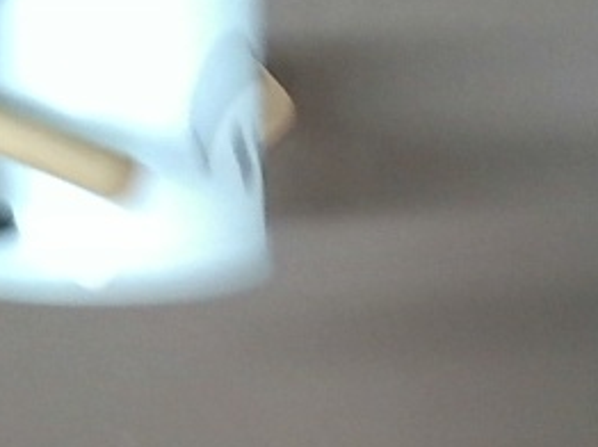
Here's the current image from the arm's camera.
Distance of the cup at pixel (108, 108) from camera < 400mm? Yes
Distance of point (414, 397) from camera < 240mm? No
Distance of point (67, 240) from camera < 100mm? No
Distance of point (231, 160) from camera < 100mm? No
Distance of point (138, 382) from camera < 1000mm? Yes
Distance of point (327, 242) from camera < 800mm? Yes
